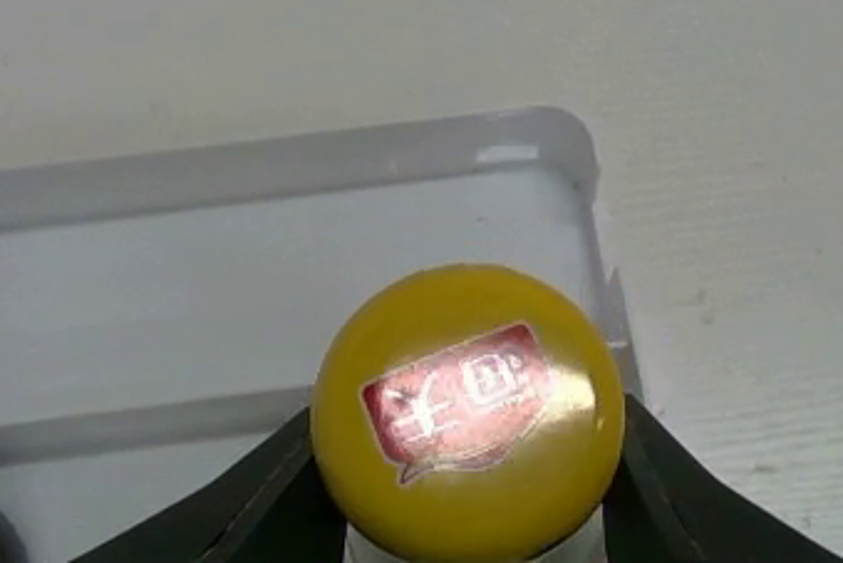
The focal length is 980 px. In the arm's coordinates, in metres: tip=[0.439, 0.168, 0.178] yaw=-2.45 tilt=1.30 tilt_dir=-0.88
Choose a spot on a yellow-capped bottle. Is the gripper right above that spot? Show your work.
Yellow-capped bottle: pixel (467, 403)
Spot straight below the gripper: (475, 420)
Offset right in the picture ≈ 0.001 m
Offset up in the picture ≈ -0.008 m
Picture right, in the arm's axes = (cos(yaw), sin(yaw)) = (cos(-2.45), sin(-2.45)) = (-0.770, -0.638)
Picture up, in the arm's axes = (-sin(yaw), cos(yaw)) = (0.638, -0.770)
Move = offset right × picture right + offset up × picture up = 0.001 × (-0.770, -0.638) + (-0.008) × (0.638, -0.770) = (-0.006, 0.006) m
New position = tip + move = (0.439, 0.168) + (-0.006, 0.006) = (0.433, 0.174) m
Length of the move = √((-0.006)² + 0.006²) = 0.008 m
Lined up (within 0.02 m)? 0.008 < 0.02, so yes
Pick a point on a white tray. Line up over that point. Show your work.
White tray: pixel (70, 341)
Spot straight below the gripper: (475, 420)
Offset right in the picture ≈ -0.138 m
Offset up in the picture ≈ 0.073 m
Picture right, in the arm's axes = (cos(yaw), sin(yaw)) = (cos(-2.45), sin(-2.45)) = (-0.770, -0.638)
Picture up, in the arm's axes = (-sin(yaw), cos(yaw)) = (0.638, -0.770)
Move = offset right × picture right + offset up × picture up = -0.138 × (-0.770, -0.638) + 0.073 × (0.638, -0.770) = (0.153, 0.032) m
New position = tip + move = (0.439, 0.168) + (0.153, 0.032) = (0.592, 0.200) m
Length of the move = √(0.153² + 0.032²) = 0.156 m
Lined up before moving (within 0.02 m)? 0.156 ≥ 0.02, so no
